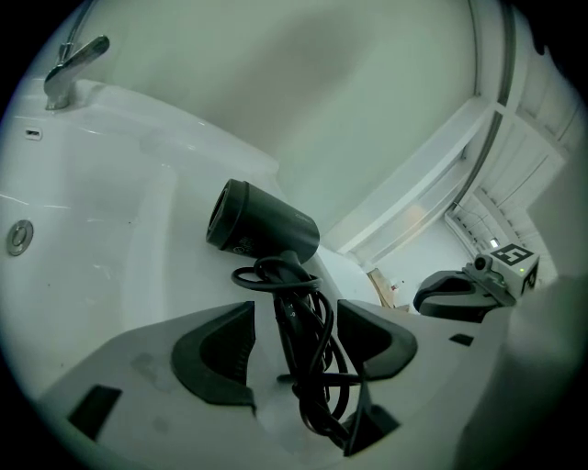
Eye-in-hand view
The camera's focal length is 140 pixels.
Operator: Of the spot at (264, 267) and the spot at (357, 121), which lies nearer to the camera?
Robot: spot at (264, 267)
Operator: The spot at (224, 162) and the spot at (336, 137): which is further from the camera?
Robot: spot at (336, 137)
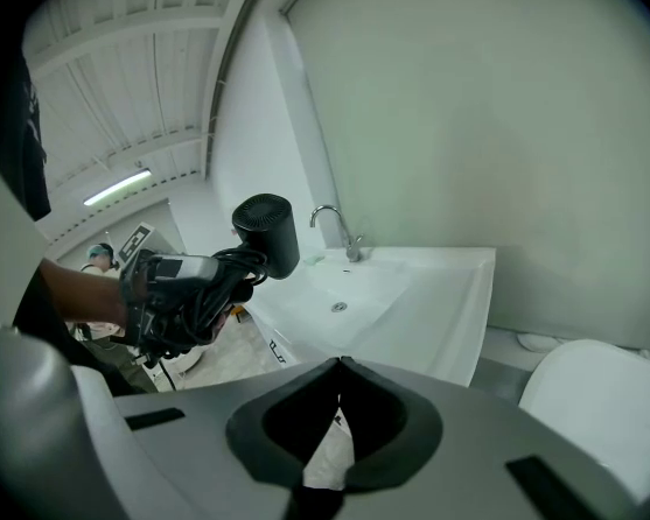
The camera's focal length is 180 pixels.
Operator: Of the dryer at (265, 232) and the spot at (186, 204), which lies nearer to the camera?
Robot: dryer at (265, 232)
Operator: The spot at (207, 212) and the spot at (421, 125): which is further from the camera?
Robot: spot at (207, 212)
